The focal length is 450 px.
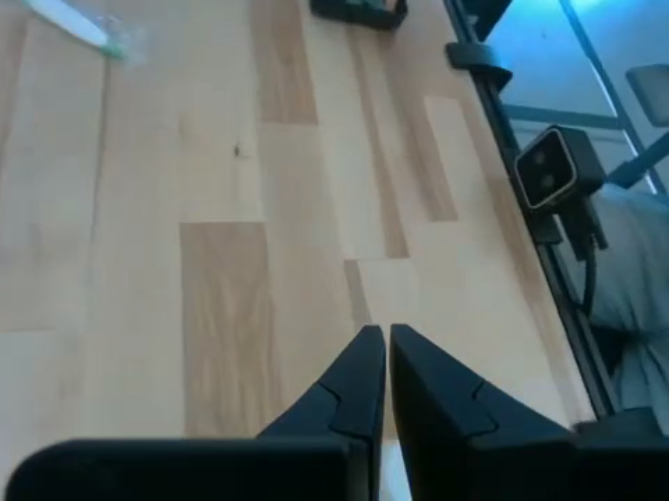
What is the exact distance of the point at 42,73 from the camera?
0.882 feet

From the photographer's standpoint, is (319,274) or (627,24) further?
(627,24)

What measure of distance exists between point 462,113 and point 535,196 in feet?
0.302

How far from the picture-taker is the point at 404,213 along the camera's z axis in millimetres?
294

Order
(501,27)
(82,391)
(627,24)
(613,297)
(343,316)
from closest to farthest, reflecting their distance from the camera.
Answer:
(82,391)
(343,316)
(613,297)
(501,27)
(627,24)

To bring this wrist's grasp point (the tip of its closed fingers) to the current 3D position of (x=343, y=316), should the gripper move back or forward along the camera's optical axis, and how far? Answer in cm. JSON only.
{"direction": "forward", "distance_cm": 14.2}

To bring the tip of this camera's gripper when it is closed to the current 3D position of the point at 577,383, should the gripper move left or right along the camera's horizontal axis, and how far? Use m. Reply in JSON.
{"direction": "right", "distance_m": 0.137}

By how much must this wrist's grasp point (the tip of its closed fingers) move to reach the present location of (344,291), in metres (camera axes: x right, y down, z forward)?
(-0.007, 0.003, 0.149)

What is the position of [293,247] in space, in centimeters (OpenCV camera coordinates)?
(-2.3, -0.2, 26.2)

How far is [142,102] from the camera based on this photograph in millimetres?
278

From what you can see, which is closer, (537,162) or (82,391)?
(82,391)

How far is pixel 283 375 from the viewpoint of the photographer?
229 millimetres

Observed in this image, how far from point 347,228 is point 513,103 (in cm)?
168.4

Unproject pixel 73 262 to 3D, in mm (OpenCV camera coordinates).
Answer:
(-129, 6, 227)

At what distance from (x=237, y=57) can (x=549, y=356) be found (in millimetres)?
286

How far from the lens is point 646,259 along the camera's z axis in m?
0.604

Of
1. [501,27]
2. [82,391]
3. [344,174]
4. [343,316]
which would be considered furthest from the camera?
[501,27]

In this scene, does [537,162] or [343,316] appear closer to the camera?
[343,316]

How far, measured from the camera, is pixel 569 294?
0.988ft

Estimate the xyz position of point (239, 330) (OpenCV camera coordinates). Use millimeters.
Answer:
(-49, 41, 233)

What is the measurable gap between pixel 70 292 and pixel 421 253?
19.4 centimetres

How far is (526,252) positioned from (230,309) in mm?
201

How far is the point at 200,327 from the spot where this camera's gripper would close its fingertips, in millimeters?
146

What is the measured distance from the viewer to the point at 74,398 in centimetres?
20.1

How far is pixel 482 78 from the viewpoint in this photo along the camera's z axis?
378mm

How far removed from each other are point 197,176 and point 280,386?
130 mm

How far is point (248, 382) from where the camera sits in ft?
0.733
